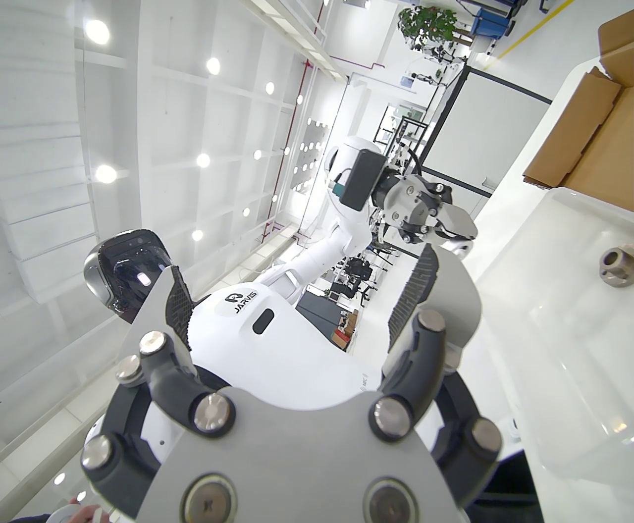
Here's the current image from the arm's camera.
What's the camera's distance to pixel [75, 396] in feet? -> 15.5
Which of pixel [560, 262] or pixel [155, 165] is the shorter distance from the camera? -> pixel [560, 262]
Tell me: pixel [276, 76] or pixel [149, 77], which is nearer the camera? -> pixel [149, 77]
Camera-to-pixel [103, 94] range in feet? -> 10.0
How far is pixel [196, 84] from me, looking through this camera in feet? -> 12.8
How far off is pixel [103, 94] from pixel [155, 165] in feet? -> 3.8
